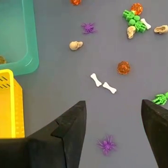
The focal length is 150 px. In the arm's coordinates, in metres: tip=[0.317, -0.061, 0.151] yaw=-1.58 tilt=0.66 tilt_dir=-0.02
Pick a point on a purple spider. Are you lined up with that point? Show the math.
Purple spider: at (107, 144)
Spot straight below the gripper: (103, 121)
Offset right in the image: about 0.006 m
Offset up in the image: about -0.037 m
Image right, in the arm's axes = (cos(yaw), sin(yaw)) = (cos(-1.58), sin(-1.58)) = (-0.009, -1.000)
Image up, in the arm's axes = (-sin(yaw), cos(yaw)) = (1.000, -0.009)
Move = offset right * image right + offset up * image up = 0.006 * (-0.009, -1.000) + (-0.037) * (1.000, -0.009) = (-0.037, -0.006) m
Goal = tip + move = (0.317, -0.061) + (-0.037, -0.006) = (0.280, -0.067) m
Distance to move = sqrt((-0.037)^2 + (-0.006)^2) = 0.037 m
Lined up (within 0.02 m)? 0.037 >= 0.02, so no
